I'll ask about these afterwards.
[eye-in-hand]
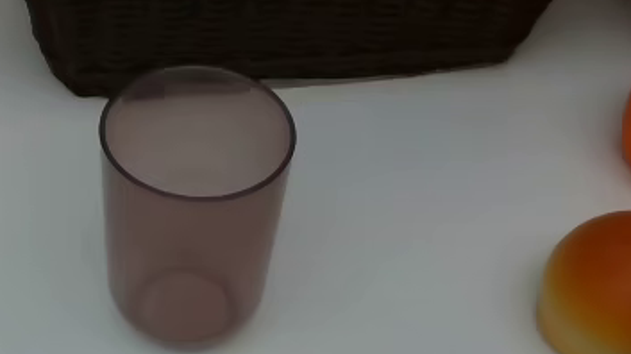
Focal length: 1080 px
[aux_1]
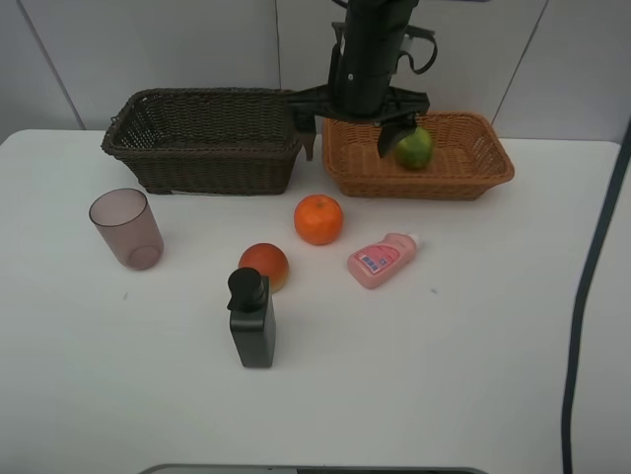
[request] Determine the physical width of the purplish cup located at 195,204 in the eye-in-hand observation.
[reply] For the purplish cup located at 195,204 in the eye-in-hand observation, the width is 0.062 m.
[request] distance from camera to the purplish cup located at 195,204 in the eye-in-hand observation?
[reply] Looking through the camera, the purplish cup located at 195,204 in the eye-in-hand observation is about 0.352 m away.
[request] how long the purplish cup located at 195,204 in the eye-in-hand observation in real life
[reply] From one end to the other, the purplish cup located at 195,204 in the eye-in-hand observation is roughly 0.108 m.
